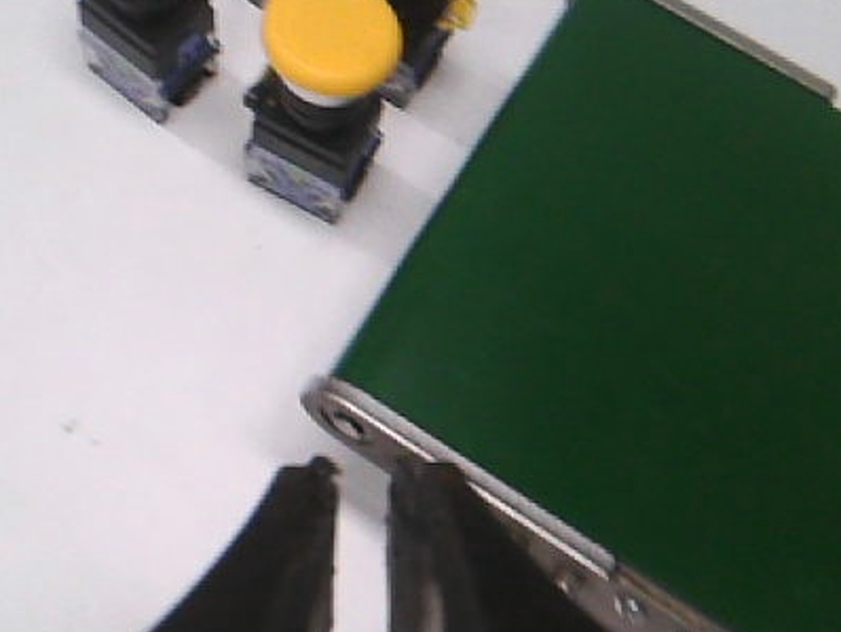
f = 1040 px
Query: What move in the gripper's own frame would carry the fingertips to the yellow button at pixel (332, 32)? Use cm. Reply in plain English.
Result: That's 0.6 centimeters left, 4.0 centimeters up and 19.2 centimeters forward.
